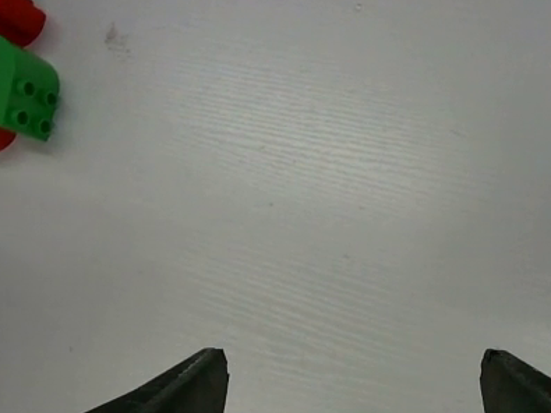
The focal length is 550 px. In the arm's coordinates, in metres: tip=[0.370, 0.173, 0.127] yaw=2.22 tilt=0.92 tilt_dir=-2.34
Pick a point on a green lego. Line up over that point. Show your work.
Green lego: pixel (18, 89)
Where the gripper would land: (404, 337)
Offset right in the image: about -0.200 m
Offset up in the image: about 0.130 m
Image right, in the arm's axes = (cos(yaw), sin(yaw)) = (cos(2.22), sin(2.22)) = (-0.605, 0.797)
Image up, in the arm's axes = (-sin(yaw), cos(yaw)) = (-0.797, -0.605)
Move = offset right * image right + offset up * image up = -0.200 * (-0.605, 0.797) + 0.130 * (-0.797, -0.605) = (0.017, -0.238) m
Goal = tip + move = (0.370, 0.173) + (0.017, -0.238) = (0.387, -0.065) m
Length of the move = sqrt(0.017^2 + (-0.238)^2) = 0.239 m
Lined up before the move (within 0.02 m)? 0.239 >= 0.02, so no
